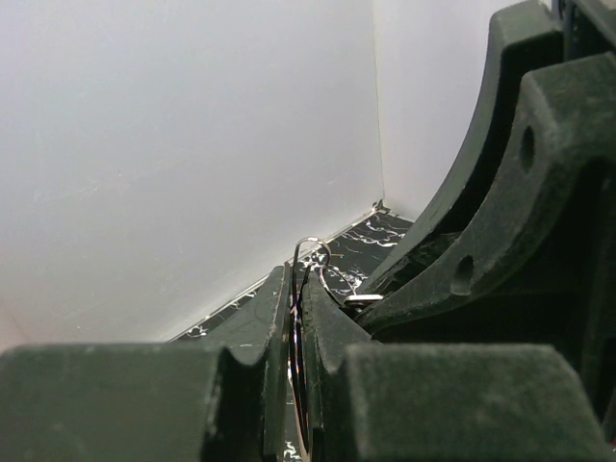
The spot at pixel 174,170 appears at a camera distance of 62.1 centimeters.
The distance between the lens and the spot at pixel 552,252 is 7.2 centimeters.
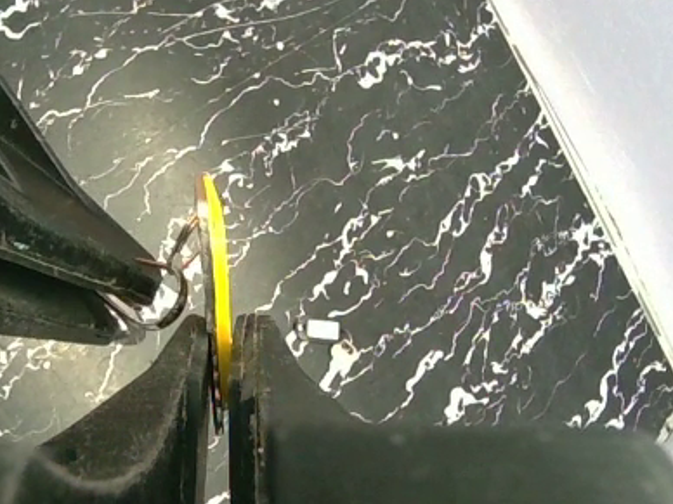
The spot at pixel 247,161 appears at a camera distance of 53.7 centimeters.
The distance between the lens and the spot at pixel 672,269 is 81.3 centimeters.
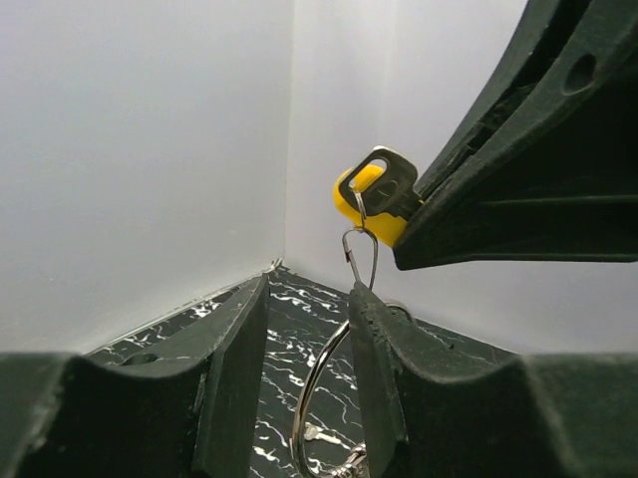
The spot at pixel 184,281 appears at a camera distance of 78.4 centimeters.
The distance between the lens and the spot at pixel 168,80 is 64.9 centimeters.
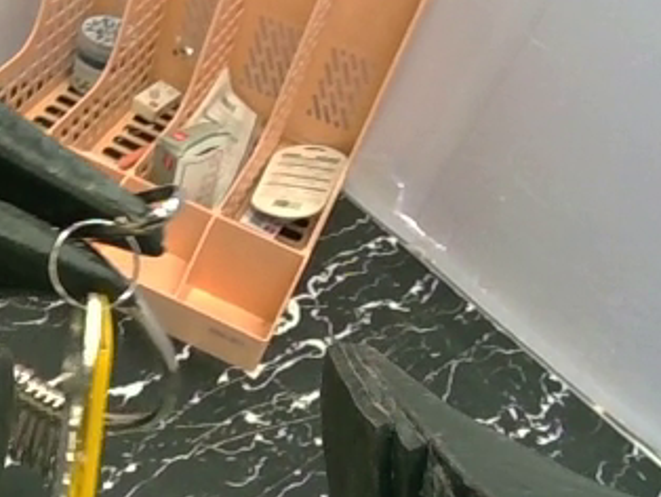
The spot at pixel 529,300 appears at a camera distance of 84.0 centimeters.
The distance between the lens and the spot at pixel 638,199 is 74.7 centimeters.
